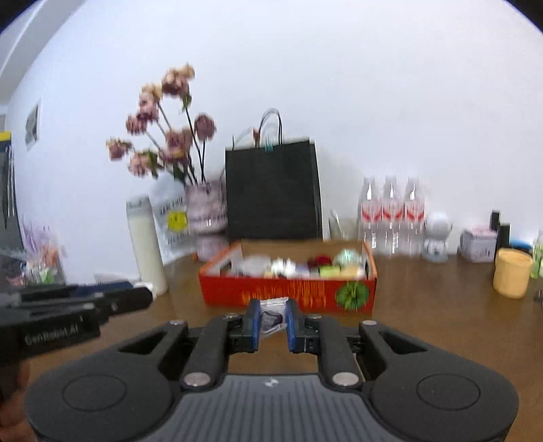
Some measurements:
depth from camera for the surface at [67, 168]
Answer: The camera is 106.7 cm from the surface at [67, 168].
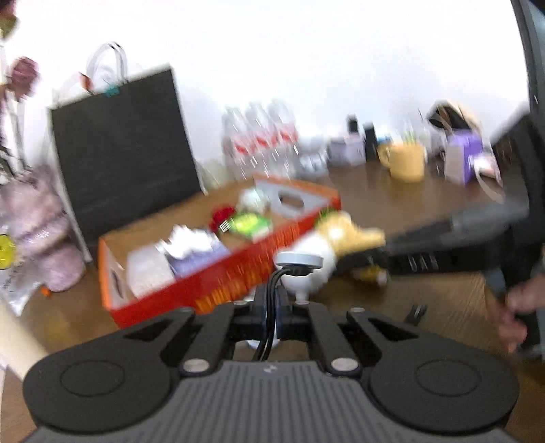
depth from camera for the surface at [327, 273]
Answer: The camera is 27.9 cm from the surface at [327, 273].
